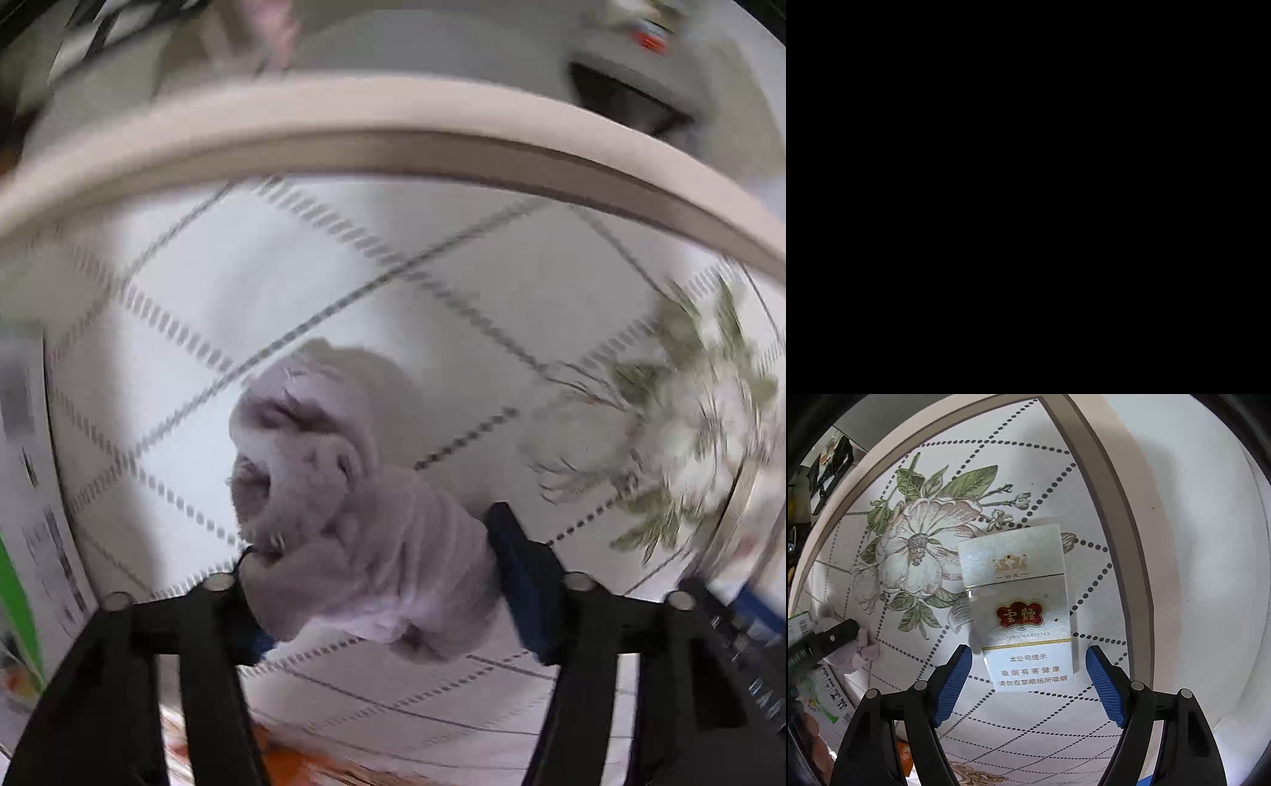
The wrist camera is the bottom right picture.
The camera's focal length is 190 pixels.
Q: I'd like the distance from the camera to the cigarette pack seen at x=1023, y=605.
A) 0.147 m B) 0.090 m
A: A
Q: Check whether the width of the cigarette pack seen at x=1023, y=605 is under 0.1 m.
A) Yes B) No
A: A
